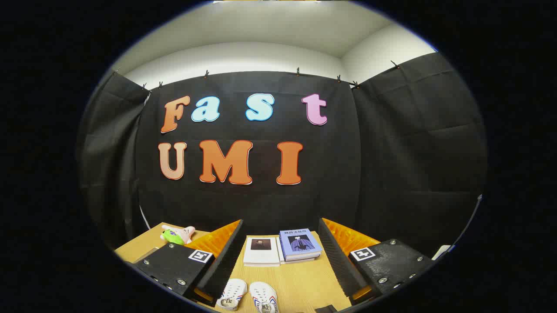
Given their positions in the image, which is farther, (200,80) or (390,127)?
(200,80)

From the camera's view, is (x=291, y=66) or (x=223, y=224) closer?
(x=223, y=224)

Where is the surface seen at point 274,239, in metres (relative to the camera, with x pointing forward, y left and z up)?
(0.649, 0.044, -0.469)

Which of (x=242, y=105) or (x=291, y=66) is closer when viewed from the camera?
(x=242, y=105)

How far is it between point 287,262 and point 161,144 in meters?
1.186

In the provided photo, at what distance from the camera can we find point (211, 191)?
2.677 feet

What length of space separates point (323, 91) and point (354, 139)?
49.6cm

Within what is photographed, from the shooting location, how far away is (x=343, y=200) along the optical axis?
898 mm

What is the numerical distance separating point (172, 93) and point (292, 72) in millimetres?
1061

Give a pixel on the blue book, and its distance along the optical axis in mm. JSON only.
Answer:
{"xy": [300, 244], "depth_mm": 514}

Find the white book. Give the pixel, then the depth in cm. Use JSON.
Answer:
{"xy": [261, 251], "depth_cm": 53.7}

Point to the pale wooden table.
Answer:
[300, 282]

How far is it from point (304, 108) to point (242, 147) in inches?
20.71

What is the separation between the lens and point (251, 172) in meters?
0.853

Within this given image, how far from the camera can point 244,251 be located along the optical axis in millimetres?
553

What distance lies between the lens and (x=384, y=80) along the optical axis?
679 millimetres

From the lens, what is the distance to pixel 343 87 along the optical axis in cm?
100.3

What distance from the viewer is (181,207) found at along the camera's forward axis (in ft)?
2.560

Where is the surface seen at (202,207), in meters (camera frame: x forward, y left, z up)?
(0.799, 0.536, -0.344)

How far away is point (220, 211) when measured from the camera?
0.812 metres
